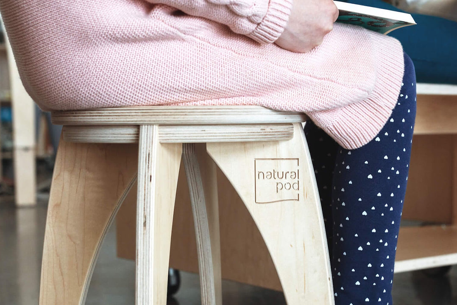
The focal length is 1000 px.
Based on this photo, what's the distance between the stool seat at <176, 114> and the navy legging at <366, 216>? 28.9 cm
Work out how far the stool seat at <176, 114> is from the camera's viewpoint. 108.4 cm
Guess how far the surface at <315, 44> is from the lens. 112.6 cm
